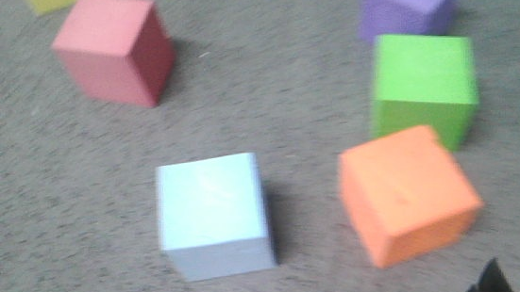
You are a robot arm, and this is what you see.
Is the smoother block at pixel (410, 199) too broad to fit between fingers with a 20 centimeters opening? No
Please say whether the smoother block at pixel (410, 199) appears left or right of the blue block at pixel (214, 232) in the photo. right
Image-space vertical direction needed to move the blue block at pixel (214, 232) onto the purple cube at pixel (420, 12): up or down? up
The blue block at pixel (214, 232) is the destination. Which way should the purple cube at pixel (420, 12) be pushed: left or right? left
